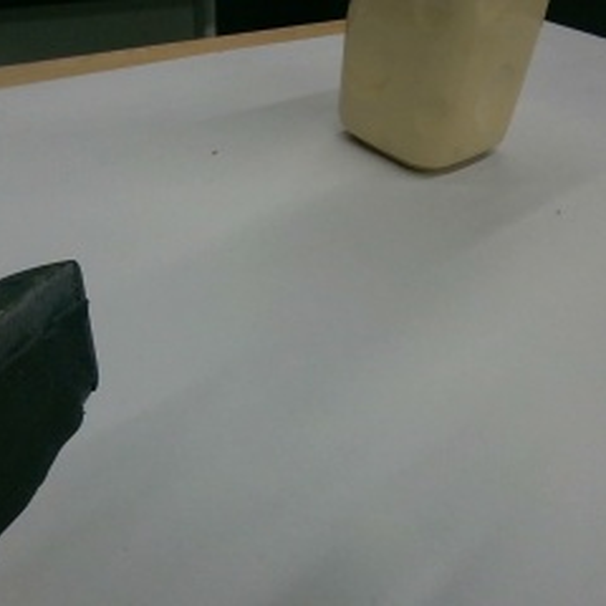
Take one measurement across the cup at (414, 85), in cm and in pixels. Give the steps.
Actual size ≈ 9.7 cm
Edges: (342, 85), (521, 85)
Apparent size = 521 - 342 = 179 px
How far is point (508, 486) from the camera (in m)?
0.158
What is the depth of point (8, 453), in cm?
6.7
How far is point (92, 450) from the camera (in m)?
0.153
